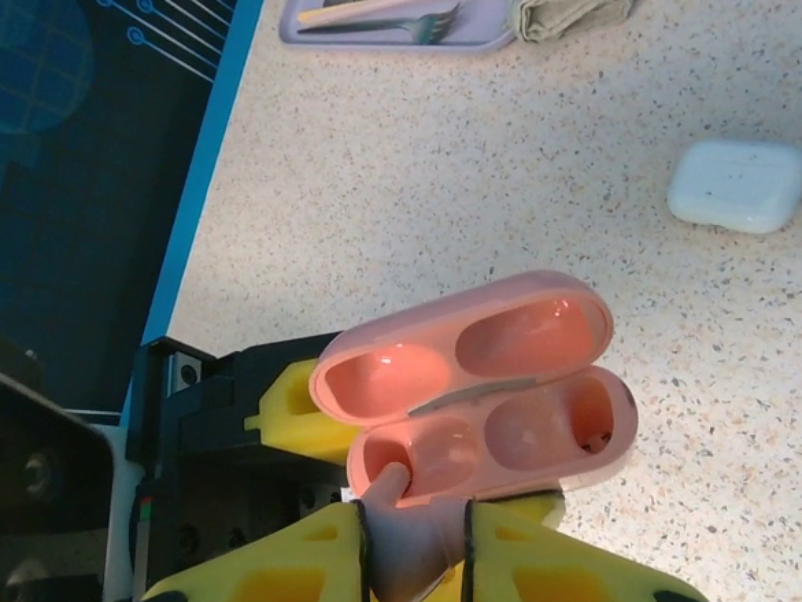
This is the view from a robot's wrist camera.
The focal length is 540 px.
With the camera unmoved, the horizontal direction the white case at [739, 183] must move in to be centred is left.
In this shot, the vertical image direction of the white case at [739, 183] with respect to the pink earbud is up.
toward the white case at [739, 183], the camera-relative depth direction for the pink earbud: farther
